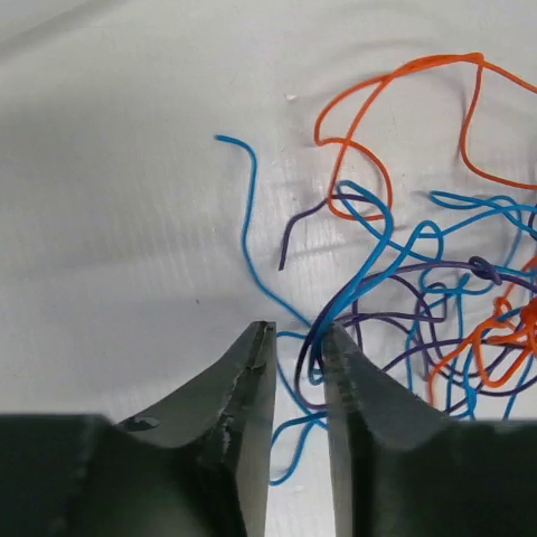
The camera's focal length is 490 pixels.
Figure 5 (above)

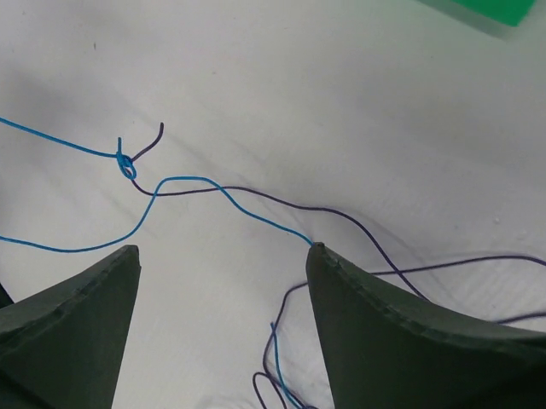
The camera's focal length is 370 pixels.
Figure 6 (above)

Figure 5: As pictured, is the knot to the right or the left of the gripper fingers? right
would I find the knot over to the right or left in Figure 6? left
